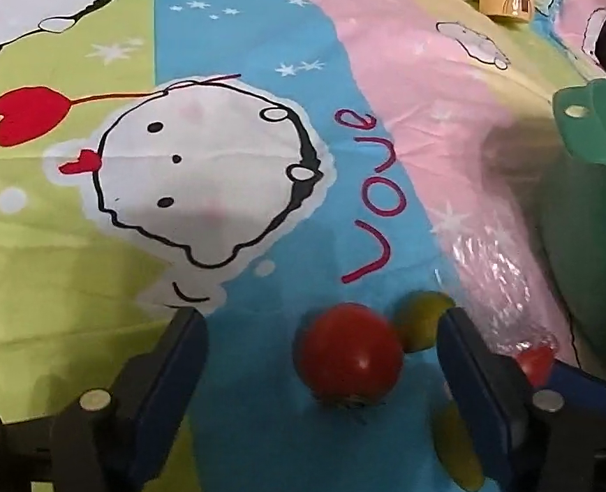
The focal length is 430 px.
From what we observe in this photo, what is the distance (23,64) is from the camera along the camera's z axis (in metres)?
0.17

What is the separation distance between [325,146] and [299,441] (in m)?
0.13

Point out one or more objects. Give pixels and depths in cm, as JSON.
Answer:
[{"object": "bare tomato", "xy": [351, 354], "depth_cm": 12.1}]

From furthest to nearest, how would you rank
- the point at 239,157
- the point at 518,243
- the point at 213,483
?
the point at 518,243 > the point at 239,157 > the point at 213,483

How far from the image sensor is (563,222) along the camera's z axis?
17.9cm

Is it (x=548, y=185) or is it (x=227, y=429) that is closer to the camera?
(x=227, y=429)

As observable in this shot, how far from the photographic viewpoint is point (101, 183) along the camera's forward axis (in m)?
0.15

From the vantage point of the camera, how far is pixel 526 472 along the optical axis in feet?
0.21

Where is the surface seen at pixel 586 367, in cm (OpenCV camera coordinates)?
(13.4, 6.2, 16.7)

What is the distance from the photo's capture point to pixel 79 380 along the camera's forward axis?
0.369 feet

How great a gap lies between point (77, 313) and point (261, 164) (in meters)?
0.10

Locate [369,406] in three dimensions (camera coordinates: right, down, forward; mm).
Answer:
(21, 54, 135)

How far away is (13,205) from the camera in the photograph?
0.13 meters

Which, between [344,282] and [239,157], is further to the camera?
[239,157]

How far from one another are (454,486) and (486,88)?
10.63 inches

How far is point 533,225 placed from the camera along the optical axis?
213mm

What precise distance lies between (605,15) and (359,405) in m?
0.78

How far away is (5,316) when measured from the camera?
0.372 ft
